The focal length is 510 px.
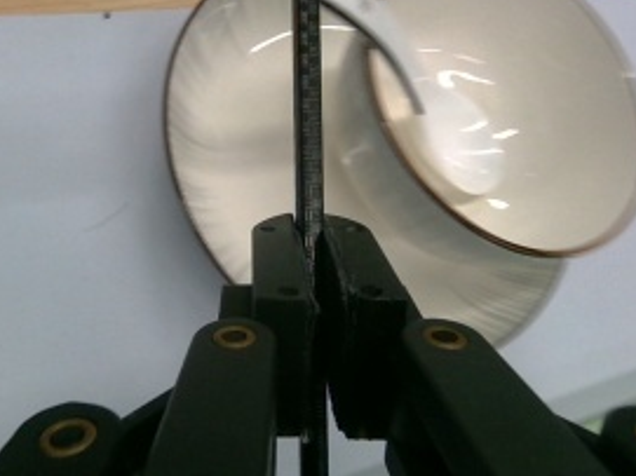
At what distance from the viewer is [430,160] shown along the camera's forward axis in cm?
21.9

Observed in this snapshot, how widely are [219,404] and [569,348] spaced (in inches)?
9.60

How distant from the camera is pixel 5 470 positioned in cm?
5.0

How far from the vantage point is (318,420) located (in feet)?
0.290

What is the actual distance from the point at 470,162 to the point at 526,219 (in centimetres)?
3.6

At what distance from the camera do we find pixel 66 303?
17.7 cm

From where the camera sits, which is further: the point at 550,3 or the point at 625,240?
the point at 625,240

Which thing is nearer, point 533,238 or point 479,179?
point 533,238

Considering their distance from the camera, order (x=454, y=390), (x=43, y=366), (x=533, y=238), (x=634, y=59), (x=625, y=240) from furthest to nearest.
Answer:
(x=634, y=59) > (x=625, y=240) > (x=533, y=238) > (x=43, y=366) > (x=454, y=390)

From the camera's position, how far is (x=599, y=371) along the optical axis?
10.42 inches

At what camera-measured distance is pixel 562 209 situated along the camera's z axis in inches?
8.03

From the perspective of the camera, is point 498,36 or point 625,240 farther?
point 625,240

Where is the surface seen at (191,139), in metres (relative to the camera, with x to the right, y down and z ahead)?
(-0.049, -0.038, 0.193)

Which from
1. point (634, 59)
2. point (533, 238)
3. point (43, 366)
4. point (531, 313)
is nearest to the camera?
point (43, 366)

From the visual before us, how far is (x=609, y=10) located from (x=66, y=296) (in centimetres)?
36.1

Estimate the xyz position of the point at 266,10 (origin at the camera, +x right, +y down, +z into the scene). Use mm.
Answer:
(-23, -98, 221)

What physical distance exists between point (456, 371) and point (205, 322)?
141mm

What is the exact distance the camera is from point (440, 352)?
0.240 feet

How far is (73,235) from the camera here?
7.27 inches

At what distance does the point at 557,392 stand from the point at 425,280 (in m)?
0.090

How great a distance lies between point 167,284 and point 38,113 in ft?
0.282

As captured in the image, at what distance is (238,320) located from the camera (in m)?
0.077

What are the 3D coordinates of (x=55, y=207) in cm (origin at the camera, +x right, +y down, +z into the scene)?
(-10.1, -1.2, 18.5)
